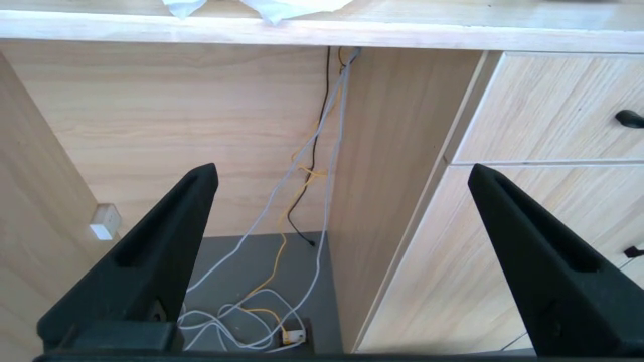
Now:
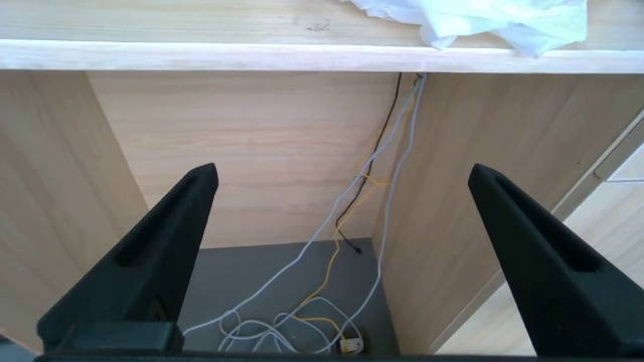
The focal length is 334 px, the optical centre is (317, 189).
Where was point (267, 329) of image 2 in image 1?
[210, 319]
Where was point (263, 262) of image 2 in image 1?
[215, 254]
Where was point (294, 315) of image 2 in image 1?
[239, 306]
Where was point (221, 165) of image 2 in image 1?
[161, 154]
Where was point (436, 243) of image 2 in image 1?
[360, 235]
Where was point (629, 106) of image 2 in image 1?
[460, 86]
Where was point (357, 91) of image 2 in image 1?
[286, 80]
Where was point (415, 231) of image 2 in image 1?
[348, 223]
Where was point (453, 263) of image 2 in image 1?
[369, 254]
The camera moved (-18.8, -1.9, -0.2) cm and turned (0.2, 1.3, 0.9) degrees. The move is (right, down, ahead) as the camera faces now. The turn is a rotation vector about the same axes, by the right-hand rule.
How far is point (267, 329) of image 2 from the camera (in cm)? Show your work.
In image 1: (210, 319)
Lens distortion: small
Without the rotation = (210, 319) rotated by (-0.2, -1.3, -0.9) degrees = (204, 323)
Shift in x = 204 − 267 = -63 px
Pixels from centre = 204 − 317 = -113 px
Depth = (focal length × move right − pixels from centre × move ahead) ÷ shift = (334 × (-18.8) − (-113) × (-0.2)) ÷ (-63) = (-6279.2 − 22.6) ÷ (-63) = -6301.8 ÷ (-63) = 100.0 cm
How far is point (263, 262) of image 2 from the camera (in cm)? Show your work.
In image 1: (215, 254)
Lens distortion: small
Without the rotation = (215, 254) rotated by (-0.2, -1.3, -0.9) degrees = (208, 257)
Shift in x = 208 − 263 = -55 px
Pixels from centre = 208 − 317 = -109 px
Depth = (focal length × move right − pixels from centre × move ahead) ÷ shift = (334 × (-18.8) − (-109) × (-0.2)) ÷ (-55) = (-6279.2 − 21.8) ÷ (-55) = -6301 ÷ (-55) = 114.6 cm
